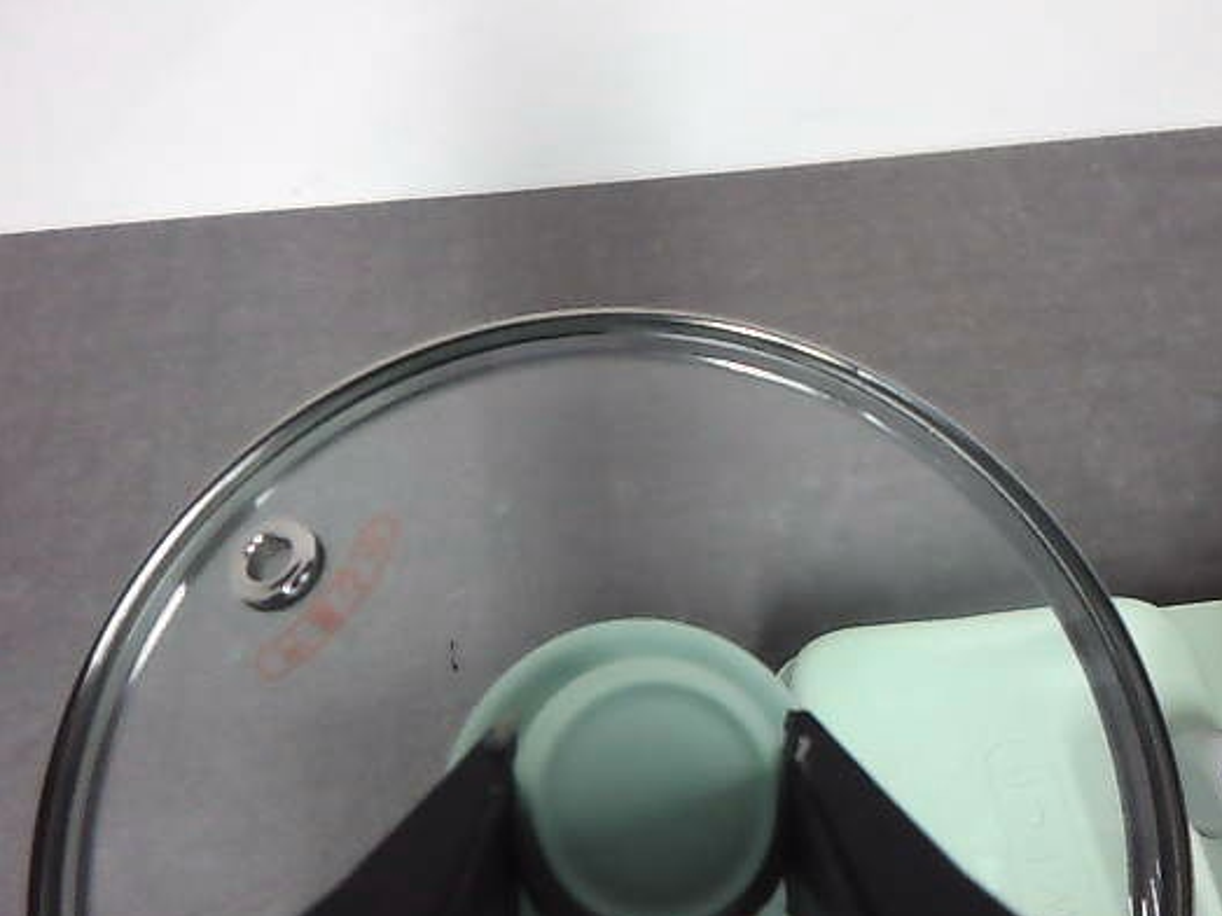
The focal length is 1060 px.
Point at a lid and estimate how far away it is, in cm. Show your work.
Location: (314, 604)
Edge pixels: (67, 708), (1134, 654)
Size in pixels = √((1134 - 67)² + (708 - 654)²) = 1068 px
Actual size ≈ 15.5 cm
Distance = focal length × actual size / size in pixels = 1060 × 15.5 / 1068 = 15.4 cm
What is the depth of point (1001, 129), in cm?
64.3
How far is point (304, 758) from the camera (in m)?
0.16
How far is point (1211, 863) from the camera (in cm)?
38.6
